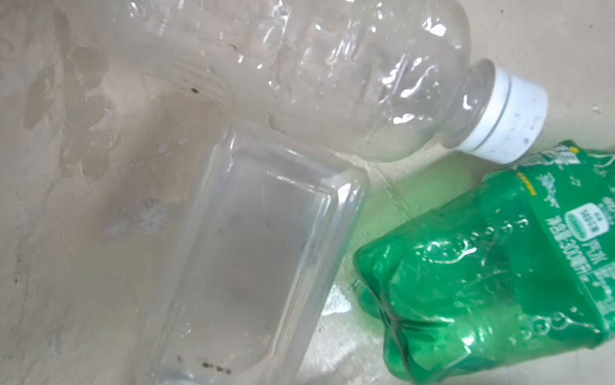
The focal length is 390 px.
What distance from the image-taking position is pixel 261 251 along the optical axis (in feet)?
0.42

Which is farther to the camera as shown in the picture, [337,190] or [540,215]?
[540,215]

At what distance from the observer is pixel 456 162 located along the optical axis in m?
0.19

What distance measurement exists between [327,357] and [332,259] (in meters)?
0.08

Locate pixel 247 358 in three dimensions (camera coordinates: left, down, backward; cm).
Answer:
(2.1, 5.2, -13.0)

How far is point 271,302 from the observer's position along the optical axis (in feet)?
0.42

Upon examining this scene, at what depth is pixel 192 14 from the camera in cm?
12.5

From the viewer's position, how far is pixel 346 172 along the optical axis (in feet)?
0.42

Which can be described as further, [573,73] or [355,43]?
[573,73]

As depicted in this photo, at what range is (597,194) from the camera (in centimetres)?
16.1

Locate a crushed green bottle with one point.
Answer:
[531,255]

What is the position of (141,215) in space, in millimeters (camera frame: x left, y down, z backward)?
(79, 10, -179)

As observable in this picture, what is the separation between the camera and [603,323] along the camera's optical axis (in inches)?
5.87

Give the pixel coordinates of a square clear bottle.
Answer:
(246, 267)

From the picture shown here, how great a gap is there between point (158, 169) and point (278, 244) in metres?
0.08

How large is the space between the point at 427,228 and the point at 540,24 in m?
0.11

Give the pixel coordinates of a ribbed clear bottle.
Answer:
(270, 30)

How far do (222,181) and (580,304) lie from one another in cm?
13.2

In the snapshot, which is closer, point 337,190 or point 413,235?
point 337,190

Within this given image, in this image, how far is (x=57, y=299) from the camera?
176mm
